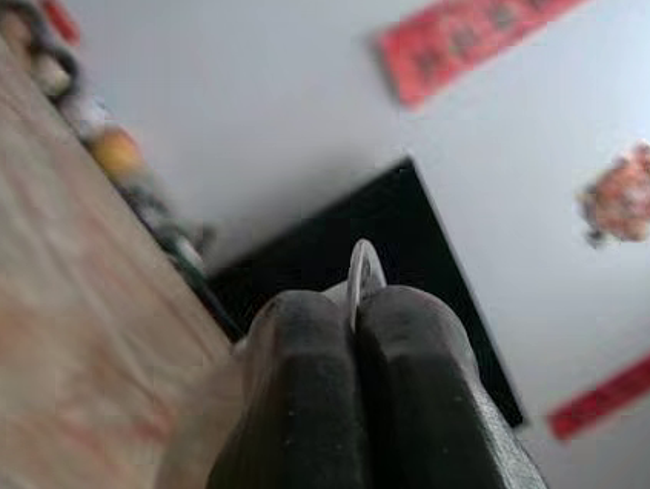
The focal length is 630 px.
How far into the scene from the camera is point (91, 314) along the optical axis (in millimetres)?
556

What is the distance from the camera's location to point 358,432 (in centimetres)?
6.2

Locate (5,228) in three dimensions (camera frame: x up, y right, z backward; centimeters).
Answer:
(1.3, -25.9, -49.6)

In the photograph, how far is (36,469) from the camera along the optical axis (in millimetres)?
341

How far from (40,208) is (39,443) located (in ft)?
0.981

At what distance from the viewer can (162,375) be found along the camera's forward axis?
0.634 m

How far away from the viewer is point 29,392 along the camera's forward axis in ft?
1.261

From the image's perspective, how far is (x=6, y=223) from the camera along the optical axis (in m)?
0.504

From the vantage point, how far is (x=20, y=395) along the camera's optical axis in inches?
14.68

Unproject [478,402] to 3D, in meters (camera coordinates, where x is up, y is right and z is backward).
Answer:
(-0.017, 0.017, -0.066)

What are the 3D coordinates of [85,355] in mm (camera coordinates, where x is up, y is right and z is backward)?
(-90, -194, -491)

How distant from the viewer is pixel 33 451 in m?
0.350

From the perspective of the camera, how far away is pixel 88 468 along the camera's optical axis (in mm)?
395

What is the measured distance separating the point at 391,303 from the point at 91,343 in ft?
1.579
